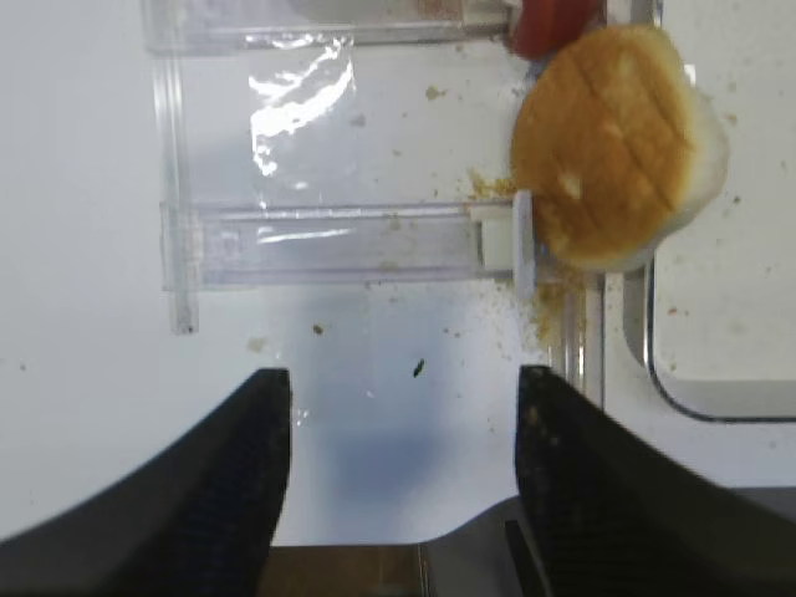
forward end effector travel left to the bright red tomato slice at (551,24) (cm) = 12.3
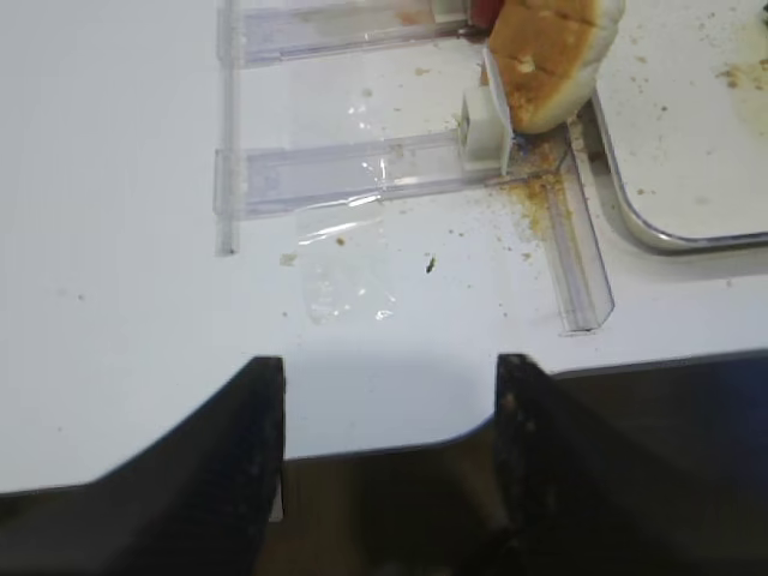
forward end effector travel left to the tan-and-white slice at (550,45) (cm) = 18.8
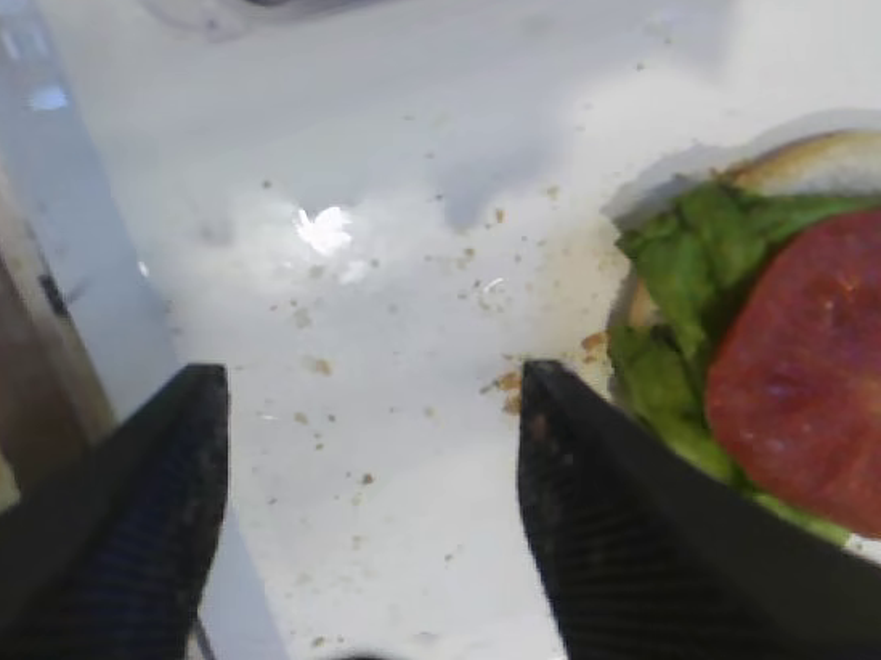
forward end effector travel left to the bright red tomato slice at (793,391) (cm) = 3.3
